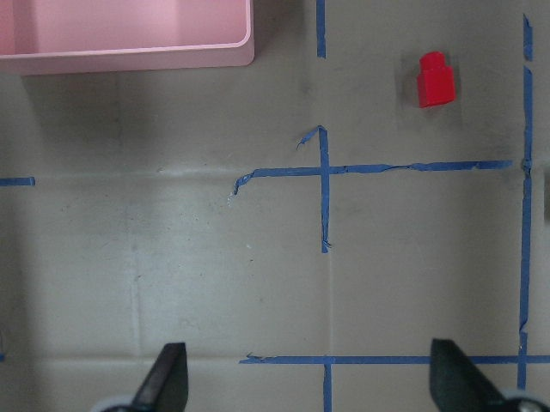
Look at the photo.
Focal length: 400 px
> sideways + vertical offset from gripper axis to the red block
Round it.
0.16 metres right and 0.17 metres up
> What's the depth of the red block in this frame? Round it.
0.44 metres
